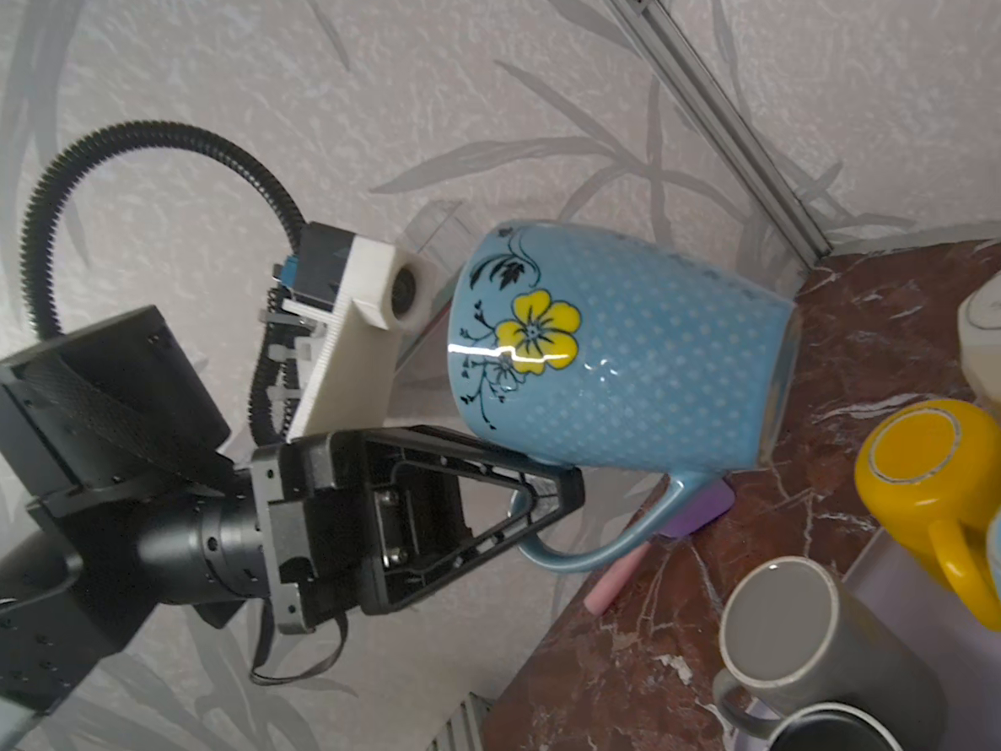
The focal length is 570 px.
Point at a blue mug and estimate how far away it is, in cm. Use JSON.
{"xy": [617, 353], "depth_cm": 17.3}
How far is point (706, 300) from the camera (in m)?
0.173
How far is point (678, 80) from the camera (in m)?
0.664
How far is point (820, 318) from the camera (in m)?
0.654
